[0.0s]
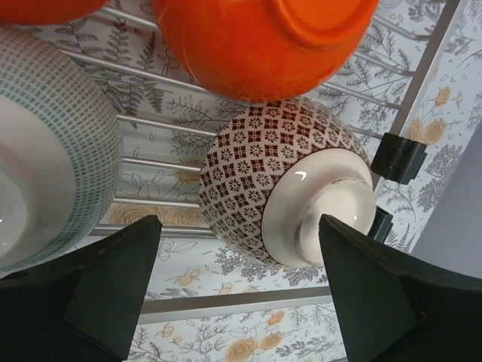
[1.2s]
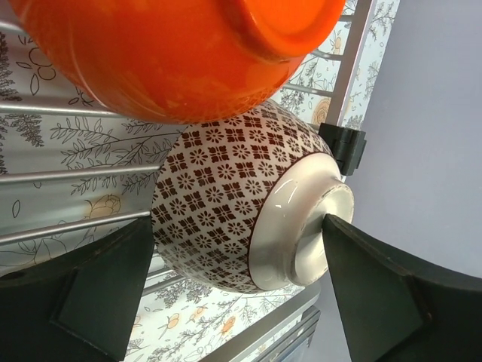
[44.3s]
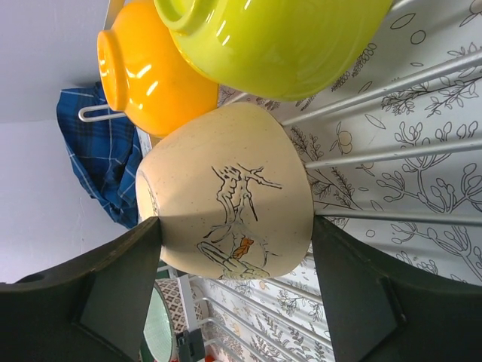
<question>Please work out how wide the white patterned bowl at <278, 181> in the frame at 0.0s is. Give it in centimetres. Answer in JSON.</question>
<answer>{"result_cm": 8.7}</answer>
